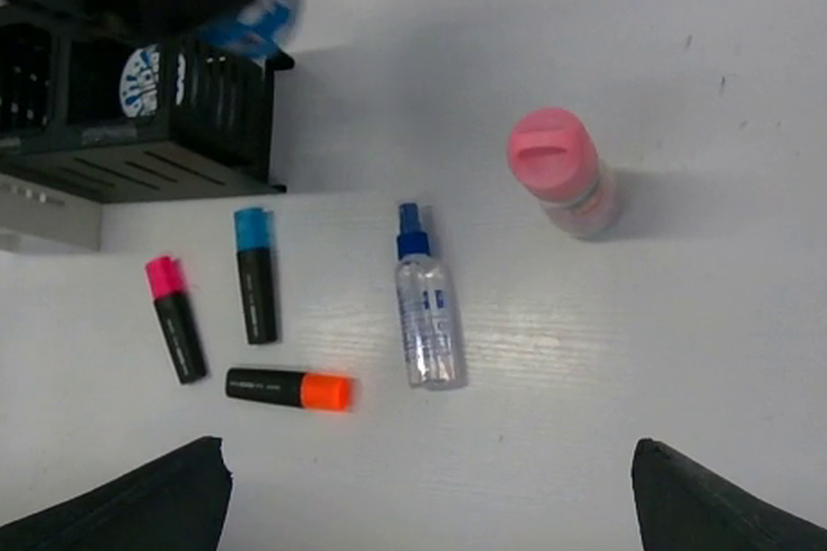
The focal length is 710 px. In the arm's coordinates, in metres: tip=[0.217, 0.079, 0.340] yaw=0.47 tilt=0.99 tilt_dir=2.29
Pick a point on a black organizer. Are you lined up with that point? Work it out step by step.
Black organizer: at (200, 153)
Where the gripper would land if lowered vertically: (634, 428)
Gap right in the image ≈ -0.262 m
Gap up in the image ≈ 0.179 m
Image right, in the arm's axes = (cos(yaw), sin(yaw)) = (cos(0.47), sin(0.47)) = (0.892, 0.453)
Image up, in the arm's axes = (-sin(yaw), cos(yaw)) = (-0.453, 0.892)
Move = gap right × image right + gap up × image up = -0.262 × (0.892, 0.453) + 0.179 × (-0.453, 0.892) = (-0.315, 0.041) m
Target = tip + move = (0.217, 0.079) + (-0.315, 0.041) = (-0.098, 0.120) m
Length of the move = √((-0.315)² + 0.041²) = 0.318 m
Lined up (within 0.02 m)? 0.318 ≥ 0.02, so no
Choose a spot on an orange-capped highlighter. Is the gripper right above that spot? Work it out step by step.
Orange-capped highlighter: at (314, 391)
Where the gripper would land if lowered vertically: (634, 428)
Gap right in the image ≈ -0.225 m
Gap up in the image ≈ 0.026 m
Image right, in the arm's axes = (cos(yaw), sin(yaw)) = (cos(0.47), sin(0.47)) = (0.892, 0.453)
Image up, in the arm's axes = (-sin(yaw), cos(yaw)) = (-0.453, 0.892)
Move = gap right × image right + gap up × image up = -0.225 × (0.892, 0.453) + 0.026 × (-0.453, 0.892) = (-0.212, -0.079) m
Target = tip + move = (0.217, 0.079) + (-0.212, -0.079) = (0.005, 0.000) m
Length of the move = √((-0.212)² + (-0.079)²) = 0.226 m
Lined up (within 0.02 m)? 0.226 ≥ 0.02, so no
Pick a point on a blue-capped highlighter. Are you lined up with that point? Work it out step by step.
Blue-capped highlighter: at (253, 224)
Where the gripper would land if lowered vertically: (634, 428)
Gap right in the image ≈ -0.280 m
Gap up in the image ≈ 0.155 m
Image right, in the arm's axes = (cos(yaw), sin(yaw)) = (cos(0.47), sin(0.47)) = (0.892, 0.453)
Image up, in the arm's axes = (-sin(yaw), cos(yaw)) = (-0.453, 0.892)
Move = gap right × image right + gap up × image up = -0.280 × (0.892, 0.453) + 0.155 × (-0.453, 0.892) = (-0.320, 0.011) m
Target = tip + move = (0.217, 0.079) + (-0.320, 0.011) = (-0.103, 0.090) m
Length of the move = √((-0.320)² + 0.011²) = 0.320 m
Lined up (within 0.02 m)? 0.320 ≥ 0.02, so no
